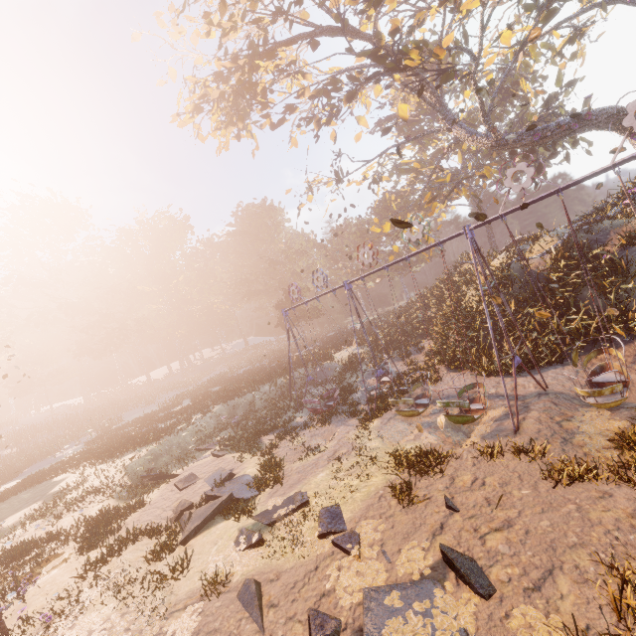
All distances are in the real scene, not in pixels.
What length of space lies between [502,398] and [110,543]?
14918 millimetres

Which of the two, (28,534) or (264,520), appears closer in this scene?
(264,520)

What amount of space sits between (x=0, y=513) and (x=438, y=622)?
991 inches

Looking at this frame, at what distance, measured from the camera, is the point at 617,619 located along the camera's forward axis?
4.30 metres

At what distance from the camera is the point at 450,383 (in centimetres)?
1520

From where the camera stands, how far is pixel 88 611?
25.8 ft

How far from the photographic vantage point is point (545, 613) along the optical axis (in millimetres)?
4668

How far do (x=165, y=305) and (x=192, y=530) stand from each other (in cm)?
6823

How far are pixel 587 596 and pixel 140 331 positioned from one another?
61.4m

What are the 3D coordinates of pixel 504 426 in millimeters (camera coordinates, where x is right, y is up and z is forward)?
(5928, -3462, 10117)

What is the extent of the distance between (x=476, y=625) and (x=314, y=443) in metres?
9.95

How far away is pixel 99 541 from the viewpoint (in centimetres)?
1122

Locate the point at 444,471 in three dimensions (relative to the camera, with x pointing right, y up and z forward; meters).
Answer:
(3.46, -4.19, 8.67)

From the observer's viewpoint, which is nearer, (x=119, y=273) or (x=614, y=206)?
(x=614, y=206)

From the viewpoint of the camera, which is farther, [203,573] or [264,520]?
[264,520]

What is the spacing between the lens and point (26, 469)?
97.2ft

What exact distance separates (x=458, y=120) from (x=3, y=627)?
28.5 m

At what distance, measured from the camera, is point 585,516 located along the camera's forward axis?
5.93 m

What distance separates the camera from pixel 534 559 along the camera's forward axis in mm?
5488

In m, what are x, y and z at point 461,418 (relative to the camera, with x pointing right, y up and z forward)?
(4.68, -3.29, 10.37)

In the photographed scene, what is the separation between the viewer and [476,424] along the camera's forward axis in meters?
11.5

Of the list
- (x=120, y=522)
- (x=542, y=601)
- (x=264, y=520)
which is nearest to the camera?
(x=542, y=601)

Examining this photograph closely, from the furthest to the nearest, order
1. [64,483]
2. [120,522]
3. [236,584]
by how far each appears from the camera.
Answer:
[64,483], [120,522], [236,584]
